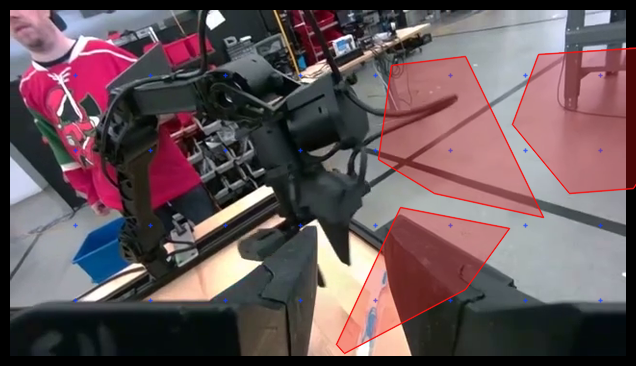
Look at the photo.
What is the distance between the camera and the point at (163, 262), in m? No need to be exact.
0.7 metres.
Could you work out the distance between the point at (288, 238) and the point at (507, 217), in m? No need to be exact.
1.6 metres.
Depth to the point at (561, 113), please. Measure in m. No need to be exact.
2.2 metres.
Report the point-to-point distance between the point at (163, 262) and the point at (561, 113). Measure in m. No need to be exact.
2.7 metres.
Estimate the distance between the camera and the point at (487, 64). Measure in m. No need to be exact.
3.5 metres.
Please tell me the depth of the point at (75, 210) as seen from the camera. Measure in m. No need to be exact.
4.0 metres.
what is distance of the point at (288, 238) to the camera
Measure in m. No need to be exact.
0.4 metres.
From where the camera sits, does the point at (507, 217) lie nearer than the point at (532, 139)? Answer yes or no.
Yes.
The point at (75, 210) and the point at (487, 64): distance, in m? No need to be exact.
5.4 metres.
